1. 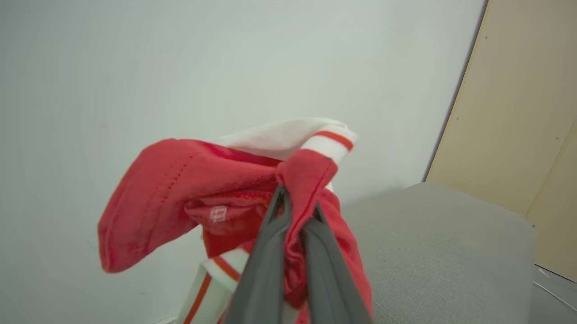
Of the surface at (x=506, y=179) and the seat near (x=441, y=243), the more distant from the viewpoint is the surface at (x=506, y=179).
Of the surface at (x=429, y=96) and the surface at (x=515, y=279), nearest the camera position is the surface at (x=515, y=279).
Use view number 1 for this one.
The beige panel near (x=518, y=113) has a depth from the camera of 1.182 meters.
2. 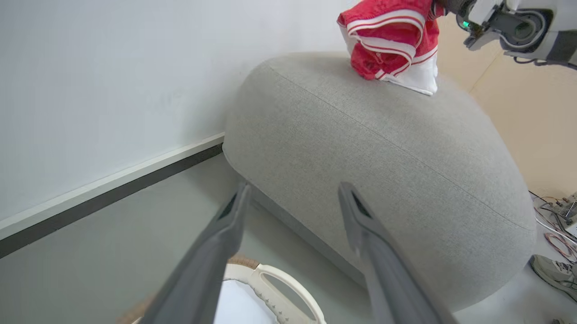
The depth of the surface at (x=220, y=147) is 0.641 meters.
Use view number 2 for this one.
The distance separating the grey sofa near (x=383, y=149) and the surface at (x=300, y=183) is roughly 0.150 meters.
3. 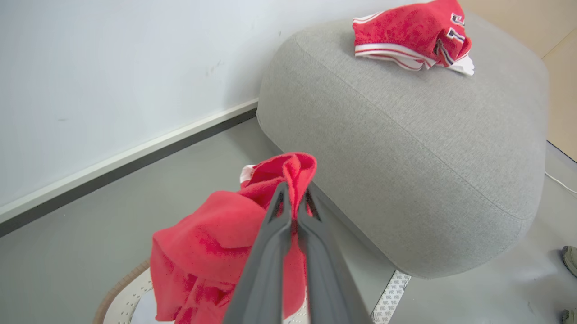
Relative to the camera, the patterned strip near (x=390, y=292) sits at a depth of 0.542 meters.
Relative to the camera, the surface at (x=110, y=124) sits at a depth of 0.419 meters.
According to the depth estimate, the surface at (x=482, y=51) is 0.515 meters from the camera.
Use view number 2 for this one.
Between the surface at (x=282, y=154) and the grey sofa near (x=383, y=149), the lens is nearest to the grey sofa near (x=383, y=149).
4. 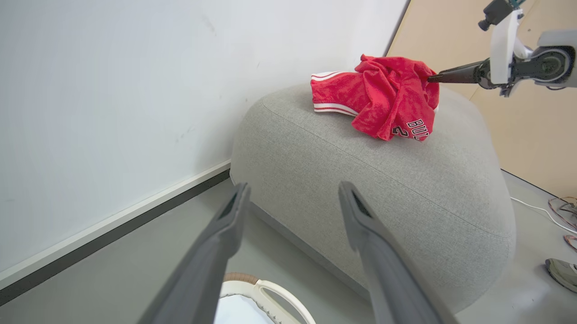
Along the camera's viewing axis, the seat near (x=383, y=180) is 0.364 meters out.
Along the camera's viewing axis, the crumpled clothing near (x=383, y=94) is 0.374 meters out.
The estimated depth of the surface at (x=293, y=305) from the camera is 0.332 meters.
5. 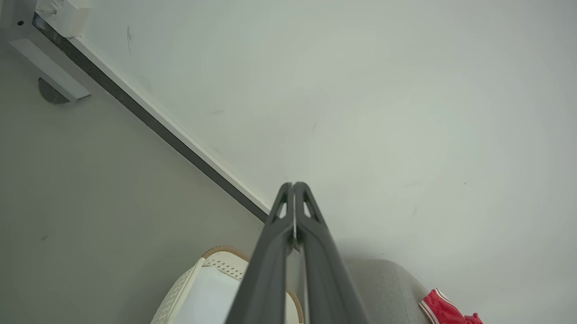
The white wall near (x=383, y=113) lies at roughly 0.548 meters from the camera.
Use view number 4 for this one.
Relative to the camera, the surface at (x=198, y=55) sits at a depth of 0.433 meters.
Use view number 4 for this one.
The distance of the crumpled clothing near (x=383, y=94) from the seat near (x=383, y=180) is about 0.147 meters.
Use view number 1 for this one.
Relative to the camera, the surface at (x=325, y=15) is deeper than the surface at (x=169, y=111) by 0.152 meters.
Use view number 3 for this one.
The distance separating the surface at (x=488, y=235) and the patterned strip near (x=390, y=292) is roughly 0.303 meters.
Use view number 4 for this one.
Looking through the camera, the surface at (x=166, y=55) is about 0.382 meters away.
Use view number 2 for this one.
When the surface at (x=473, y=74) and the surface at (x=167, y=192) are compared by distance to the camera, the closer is the surface at (x=167, y=192).
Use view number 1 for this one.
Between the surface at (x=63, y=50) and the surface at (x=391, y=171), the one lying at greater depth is the surface at (x=391, y=171).
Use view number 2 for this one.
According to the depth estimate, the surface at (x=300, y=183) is 0.399 meters from the camera.
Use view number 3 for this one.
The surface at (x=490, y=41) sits 0.581 meters from the camera.
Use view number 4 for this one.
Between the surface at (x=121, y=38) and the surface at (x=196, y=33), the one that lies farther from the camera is the surface at (x=196, y=33).
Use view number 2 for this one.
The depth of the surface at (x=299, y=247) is 0.529 meters.
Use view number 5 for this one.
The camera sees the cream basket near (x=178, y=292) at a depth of 0.360 meters.
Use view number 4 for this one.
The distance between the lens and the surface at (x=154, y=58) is 0.369 meters.
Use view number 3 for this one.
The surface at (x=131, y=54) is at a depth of 0.361 meters.
